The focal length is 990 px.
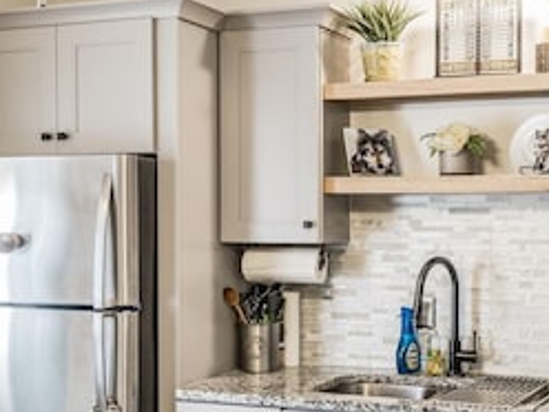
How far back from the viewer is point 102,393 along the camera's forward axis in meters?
3.23

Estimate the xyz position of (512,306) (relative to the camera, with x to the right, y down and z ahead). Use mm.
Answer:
(853, 361, 3483)

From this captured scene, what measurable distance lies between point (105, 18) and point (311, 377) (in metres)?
1.45

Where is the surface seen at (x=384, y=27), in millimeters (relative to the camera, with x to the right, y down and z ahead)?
(392, -634, 3506)

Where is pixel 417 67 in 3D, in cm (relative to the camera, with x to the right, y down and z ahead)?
(53, -51, 364)

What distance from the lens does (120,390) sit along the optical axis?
324 cm

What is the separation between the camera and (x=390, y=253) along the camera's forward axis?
12.1 ft

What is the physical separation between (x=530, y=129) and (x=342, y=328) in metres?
1.04

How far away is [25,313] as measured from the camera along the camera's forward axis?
11.2 feet

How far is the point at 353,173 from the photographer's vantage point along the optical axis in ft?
11.7

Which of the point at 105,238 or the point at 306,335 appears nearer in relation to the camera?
the point at 105,238

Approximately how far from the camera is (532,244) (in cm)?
346

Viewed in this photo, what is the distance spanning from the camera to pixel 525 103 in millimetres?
3463

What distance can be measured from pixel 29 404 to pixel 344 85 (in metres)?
1.52

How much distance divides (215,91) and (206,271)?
0.65 m

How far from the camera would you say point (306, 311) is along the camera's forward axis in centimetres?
382

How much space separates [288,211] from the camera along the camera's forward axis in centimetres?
352

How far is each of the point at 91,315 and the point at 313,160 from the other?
2.99 ft

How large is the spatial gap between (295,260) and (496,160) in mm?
812
